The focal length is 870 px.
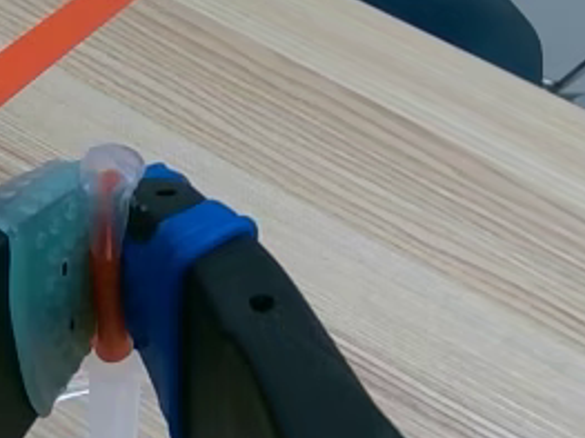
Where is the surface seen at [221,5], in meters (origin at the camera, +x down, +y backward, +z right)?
(-0.099, -0.401, -0.033)

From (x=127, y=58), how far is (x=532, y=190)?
0.178 m

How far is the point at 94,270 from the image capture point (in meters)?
0.120

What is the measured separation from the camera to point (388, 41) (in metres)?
0.422

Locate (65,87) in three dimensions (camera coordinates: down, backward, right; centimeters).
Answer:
(-5.1, -33.3, -8.9)

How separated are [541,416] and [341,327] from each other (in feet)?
0.234

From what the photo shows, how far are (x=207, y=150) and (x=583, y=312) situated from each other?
15.3 centimetres

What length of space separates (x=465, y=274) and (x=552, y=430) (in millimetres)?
63

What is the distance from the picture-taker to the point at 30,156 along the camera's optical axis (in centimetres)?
30.3

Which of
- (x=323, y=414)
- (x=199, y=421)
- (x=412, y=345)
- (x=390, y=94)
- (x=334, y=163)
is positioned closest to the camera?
(x=323, y=414)

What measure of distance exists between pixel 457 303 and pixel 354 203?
0.176 ft

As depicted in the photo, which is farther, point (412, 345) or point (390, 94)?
point (390, 94)

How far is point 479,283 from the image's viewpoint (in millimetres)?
331

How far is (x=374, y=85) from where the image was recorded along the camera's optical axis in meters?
0.394

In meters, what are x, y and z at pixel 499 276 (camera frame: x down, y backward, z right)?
(0.021, -0.338, 0.076)

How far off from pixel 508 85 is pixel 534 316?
0.464 ft

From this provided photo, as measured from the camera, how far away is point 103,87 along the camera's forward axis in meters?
0.339

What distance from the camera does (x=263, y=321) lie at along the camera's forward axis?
8.8 centimetres

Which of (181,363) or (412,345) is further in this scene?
(412,345)

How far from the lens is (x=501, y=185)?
37.4 centimetres

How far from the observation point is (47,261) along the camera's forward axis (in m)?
0.106

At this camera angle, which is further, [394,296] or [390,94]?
[390,94]

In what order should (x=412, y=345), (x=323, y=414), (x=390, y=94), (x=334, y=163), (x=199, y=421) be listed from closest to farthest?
1. (x=323, y=414)
2. (x=199, y=421)
3. (x=412, y=345)
4. (x=334, y=163)
5. (x=390, y=94)
